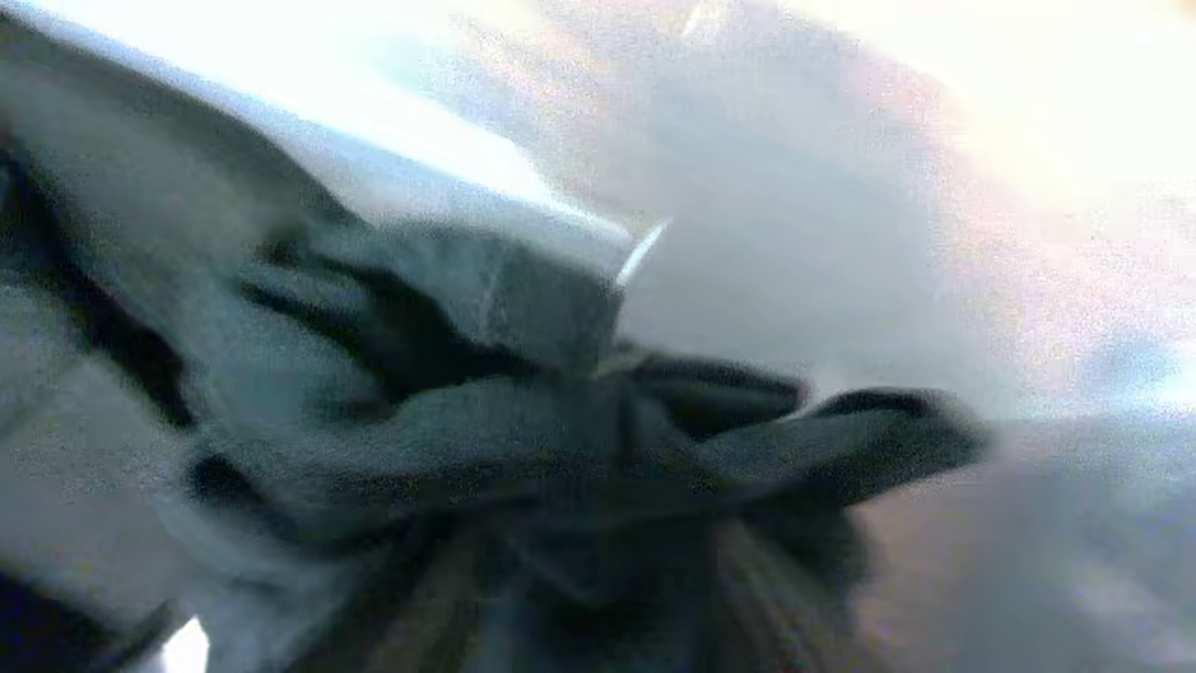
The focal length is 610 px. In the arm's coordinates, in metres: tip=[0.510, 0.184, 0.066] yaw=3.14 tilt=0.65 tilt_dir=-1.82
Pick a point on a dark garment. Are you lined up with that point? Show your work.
Dark garment: pixel (326, 344)
Spot straight below the gripper: (544, 512)
Gap right in the picture ~ -0.039 m
Gap up in the picture ~ 0.031 m
Picture right, in the arm's axes = (cos(yaw), sin(yaw)) = (cos(3.14), sin(3.14)) = (-1.000, 0.002)
Picture up, in the arm's axes = (-sin(yaw), cos(yaw)) = (-0.002, -1.000)
Move = gap right * picture right + gap up * picture up = -0.039 * (-1.000, 0.002) + 0.031 * (-0.002, -1.000) = (0.039, -0.031) m
Target = tip + move = (0.510, 0.184) + (0.039, -0.031) = (0.549, 0.153) m
Length of the move = sqrt(0.039**2 + (-0.031)**2) = 0.050 m
Lined up (within 0.02 m)? 0.050 >= 0.02, so no
